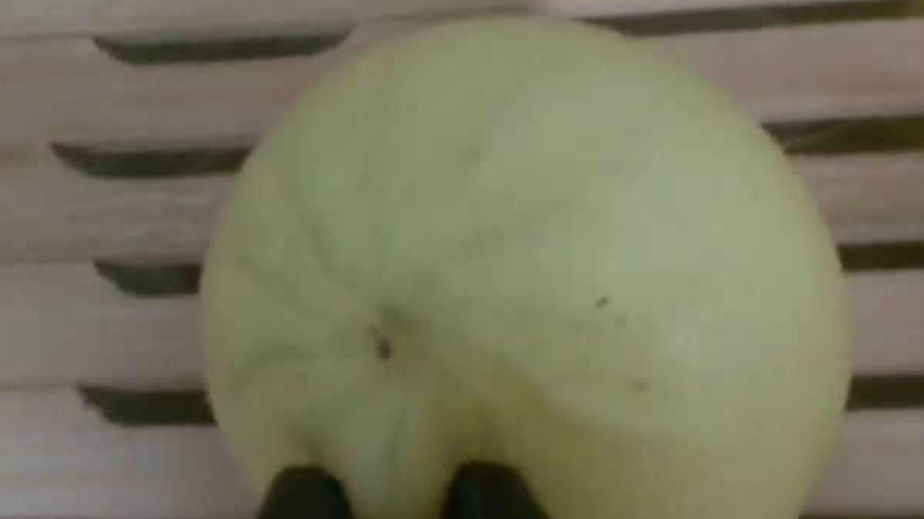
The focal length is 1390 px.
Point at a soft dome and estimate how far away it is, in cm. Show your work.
Pixel: (540, 280)
Endpoints: (250, 491), (800, 178)
Size in the image = √((800 - 250)² + (491 - 178)²) = 633 px
Actual size ≈ 5.3 cm
Distance = focal length × actual size / size in the image = 1390 × 5.3 / 633 = 11.6 cm
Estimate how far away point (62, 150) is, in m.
0.162
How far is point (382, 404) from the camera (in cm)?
10.9
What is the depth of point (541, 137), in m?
0.112
